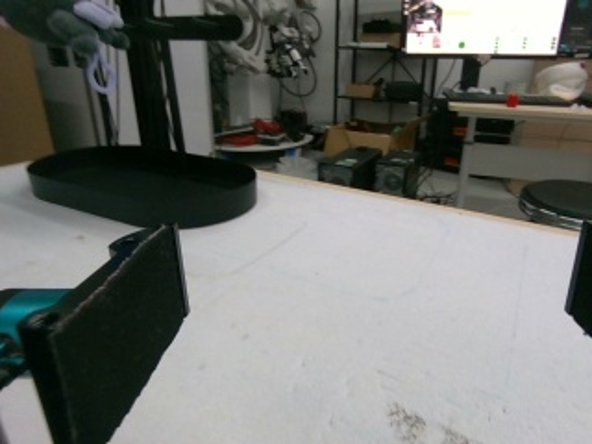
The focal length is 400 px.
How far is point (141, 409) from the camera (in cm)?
19.7
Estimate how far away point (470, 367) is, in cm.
22.7
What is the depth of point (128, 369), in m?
0.066
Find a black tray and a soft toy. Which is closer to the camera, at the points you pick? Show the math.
Black tray: at (147, 187), depth ≈ 49.7 cm
Soft toy: at (74, 23), depth ≈ 31.4 cm
Depths: 31.4 < 49.7
Closer to the camera: soft toy
